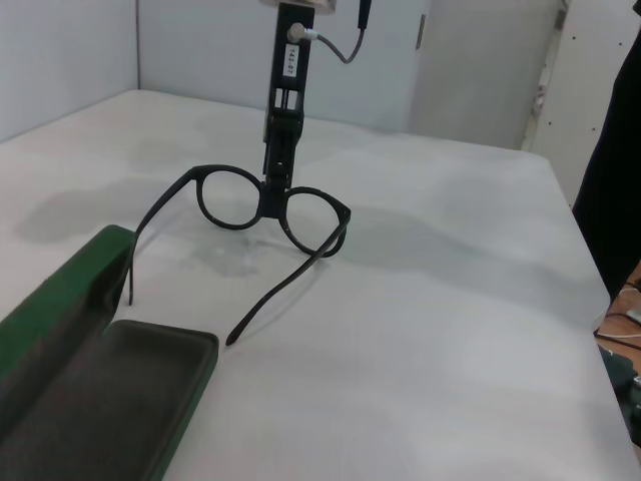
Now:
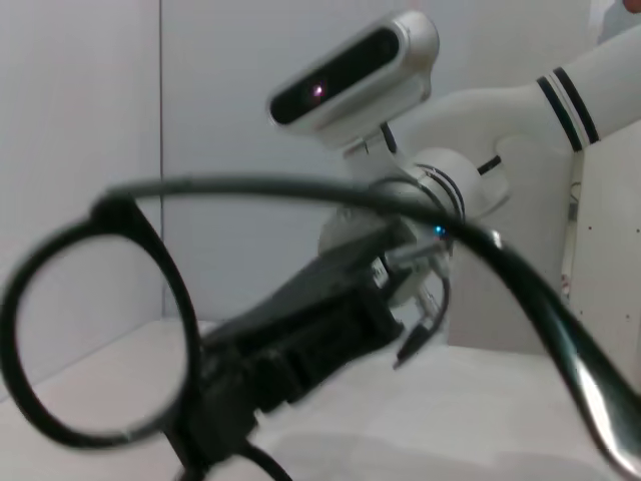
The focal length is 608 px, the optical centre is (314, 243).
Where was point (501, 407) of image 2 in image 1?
[437, 181]
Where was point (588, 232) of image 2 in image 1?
[571, 42]
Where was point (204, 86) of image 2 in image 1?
out of view
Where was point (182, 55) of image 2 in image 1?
out of view
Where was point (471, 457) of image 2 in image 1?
[401, 213]
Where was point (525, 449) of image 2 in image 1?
[448, 211]
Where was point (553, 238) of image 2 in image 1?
[536, 46]
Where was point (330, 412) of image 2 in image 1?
hidden
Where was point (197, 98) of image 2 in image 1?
out of view
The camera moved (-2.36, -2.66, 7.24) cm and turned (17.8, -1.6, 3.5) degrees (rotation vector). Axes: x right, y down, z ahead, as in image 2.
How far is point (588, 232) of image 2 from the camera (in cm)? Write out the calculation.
In image 1: (571, 42)
Lens distortion: small
With the camera's turn undone = (571, 42) rotated by (-17.8, 1.6, -3.5) degrees = (570, 222)
Shift in x = 570 − 588 = -18 px
Pixels from centre = 570 − 314 = 256 px
Depth = (focal length × move right − pixels from centre × move ahead) / shift = (608 × (-2.36) − 256 × 7.24) / (-18) = (-1434.88 − 1853.44) / (-18) = -3288.32 / (-18) = 182.7 cm
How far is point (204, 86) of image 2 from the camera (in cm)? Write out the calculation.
In image 1: out of view, so can't triangulate
Depth ≈ 81.5 cm
